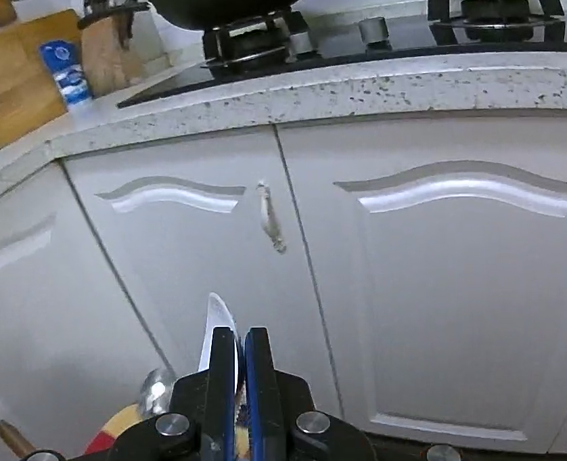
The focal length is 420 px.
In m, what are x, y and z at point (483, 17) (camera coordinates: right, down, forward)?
(0.317, -0.321, 0.530)

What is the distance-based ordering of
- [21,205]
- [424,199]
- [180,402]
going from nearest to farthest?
1. [180,402]
2. [424,199]
3. [21,205]

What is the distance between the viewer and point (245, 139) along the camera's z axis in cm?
51.5

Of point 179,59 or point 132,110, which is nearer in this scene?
point 132,110

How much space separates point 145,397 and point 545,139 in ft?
1.407

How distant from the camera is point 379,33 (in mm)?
476

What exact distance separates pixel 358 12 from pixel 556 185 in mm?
675

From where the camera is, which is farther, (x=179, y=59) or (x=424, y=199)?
(x=179, y=59)

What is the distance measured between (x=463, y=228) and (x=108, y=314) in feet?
2.321

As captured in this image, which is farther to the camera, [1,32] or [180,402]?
[1,32]

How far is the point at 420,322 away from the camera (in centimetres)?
57.0

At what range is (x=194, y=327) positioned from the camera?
829 mm

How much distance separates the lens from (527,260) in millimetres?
446

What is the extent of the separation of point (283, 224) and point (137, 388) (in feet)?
1.993

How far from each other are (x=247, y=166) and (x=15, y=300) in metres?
0.476

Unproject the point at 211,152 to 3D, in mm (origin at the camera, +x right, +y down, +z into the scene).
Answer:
(-96, -105, 549)

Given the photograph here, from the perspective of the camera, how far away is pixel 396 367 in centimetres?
64.9

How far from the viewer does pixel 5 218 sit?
0.594 metres

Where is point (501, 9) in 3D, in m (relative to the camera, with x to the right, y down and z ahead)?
(0.339, -0.327, 0.503)

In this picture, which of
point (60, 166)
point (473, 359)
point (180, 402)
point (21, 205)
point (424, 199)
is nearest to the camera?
point (180, 402)

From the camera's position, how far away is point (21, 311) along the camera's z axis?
627mm

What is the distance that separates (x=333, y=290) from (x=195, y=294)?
28.4 cm

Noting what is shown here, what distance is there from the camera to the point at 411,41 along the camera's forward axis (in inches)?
18.64
